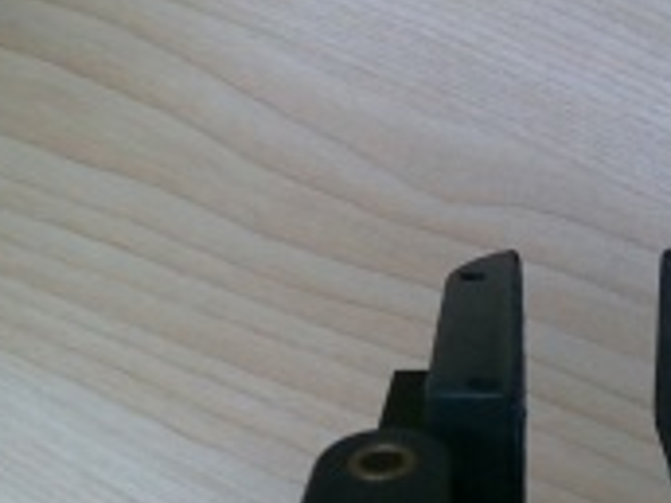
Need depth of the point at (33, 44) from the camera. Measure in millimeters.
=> ~215 mm
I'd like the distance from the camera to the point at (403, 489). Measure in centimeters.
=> ~6.7 cm
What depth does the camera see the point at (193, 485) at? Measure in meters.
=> ~0.183 m
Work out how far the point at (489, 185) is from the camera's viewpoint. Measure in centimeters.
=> ~18.2 cm
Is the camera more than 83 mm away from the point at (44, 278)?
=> yep
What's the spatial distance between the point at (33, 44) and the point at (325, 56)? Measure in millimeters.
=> ~69 mm
